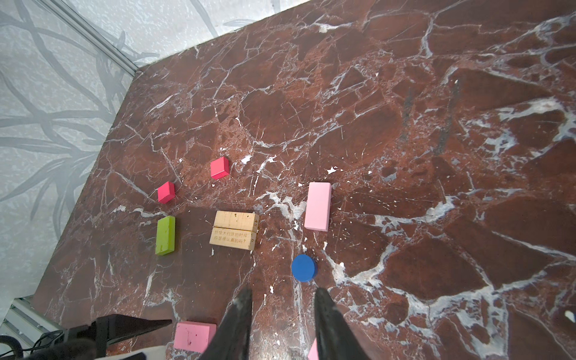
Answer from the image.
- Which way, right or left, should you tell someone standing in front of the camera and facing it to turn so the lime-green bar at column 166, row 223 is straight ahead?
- Right.
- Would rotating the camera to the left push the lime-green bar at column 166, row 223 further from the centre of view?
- No.
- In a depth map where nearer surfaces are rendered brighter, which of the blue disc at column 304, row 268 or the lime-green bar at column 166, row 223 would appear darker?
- The lime-green bar.
